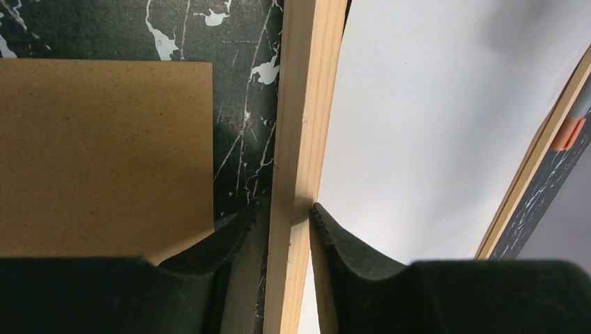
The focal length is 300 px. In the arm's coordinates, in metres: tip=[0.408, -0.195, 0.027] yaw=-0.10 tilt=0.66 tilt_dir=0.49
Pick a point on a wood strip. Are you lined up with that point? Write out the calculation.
Wood strip: pixel (313, 17)
Going straight down, the gripper lands at: (285, 205)
Gap right in the image ≈ 0.009 m
Gap up in the image ≈ 0.083 m
Image right, in the arm's axes = (cos(yaw), sin(yaw)) = (cos(-0.10), sin(-0.10)) = (0.995, -0.100)
Image up, in the arm's axes = (-sin(yaw), cos(yaw)) = (0.100, 0.995)
Move = gap right * image right + gap up * image up = 0.009 * (0.995, -0.100) + 0.083 * (0.100, 0.995) = (0.017, 0.082) m
Target = tip + move = (0.408, -0.195) + (0.017, 0.082) = (0.425, -0.113) m
Distance to move = sqrt(0.017^2 + 0.082^2) = 0.084 m
Lined up (within 0.02 m)? 0.084 >= 0.02, so no
